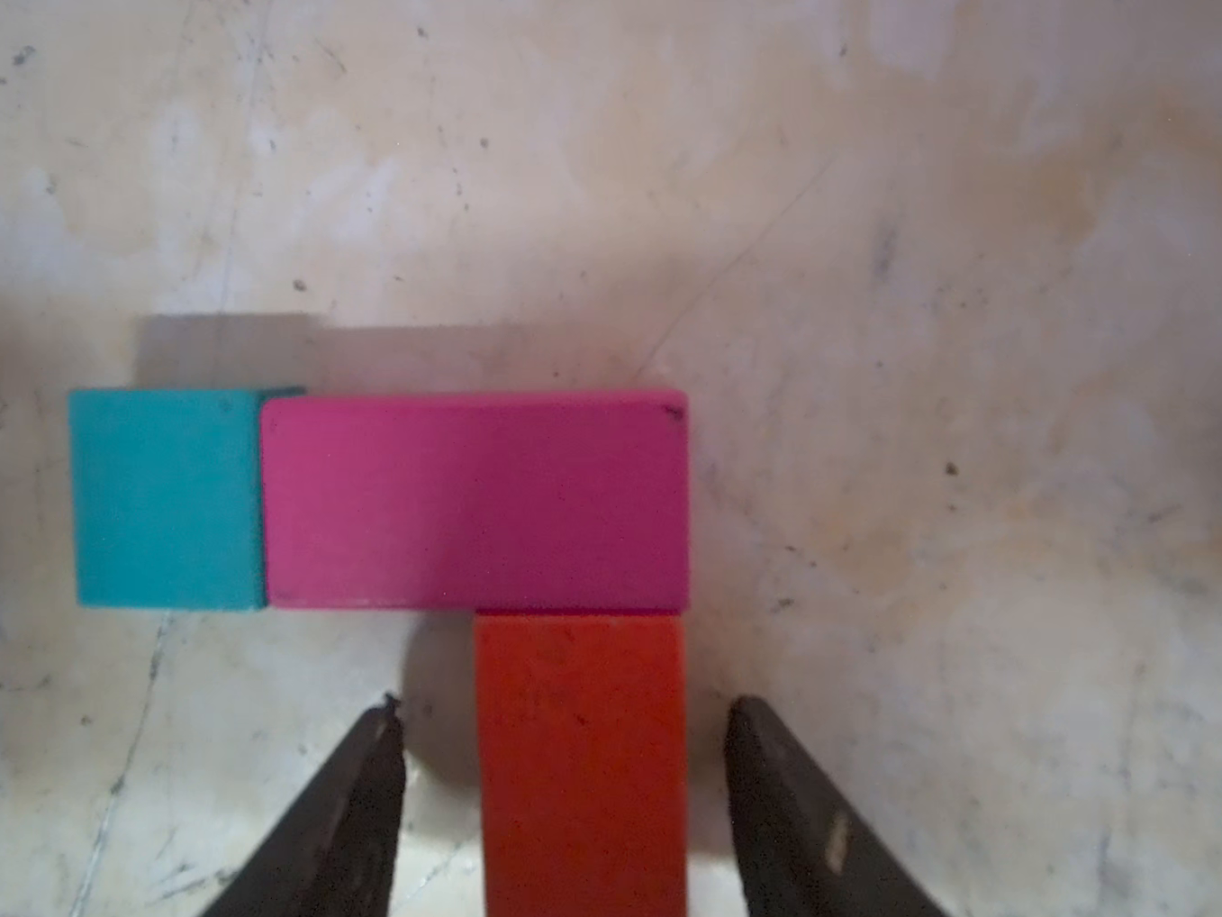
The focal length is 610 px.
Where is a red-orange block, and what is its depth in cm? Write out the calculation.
Location: (580, 767)
Edge pixels: (482, 785), (686, 785)
Size in pixels = 686 − 482 = 204 px
True size ≈ 2.9 cm
Distance = focal length × true size / size in pixels = 610 × 2.9 / 204 = 8.7 cm
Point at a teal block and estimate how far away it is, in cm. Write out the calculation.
Location: (166, 496)
Edge pixels: (185, 389), (188, 610)
Size in pixels = √((188 − 185)² + (610 − 389)²) = 221 px
True size ≈ 3.0 cm
Distance = focal length × true size / size in pixels = 610 × 3.0 / 221 = 8.3 cm
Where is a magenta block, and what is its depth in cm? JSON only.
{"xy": [476, 501], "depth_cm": 8.4}
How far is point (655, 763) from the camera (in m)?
0.084
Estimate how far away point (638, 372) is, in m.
0.096
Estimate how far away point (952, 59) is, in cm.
9.0
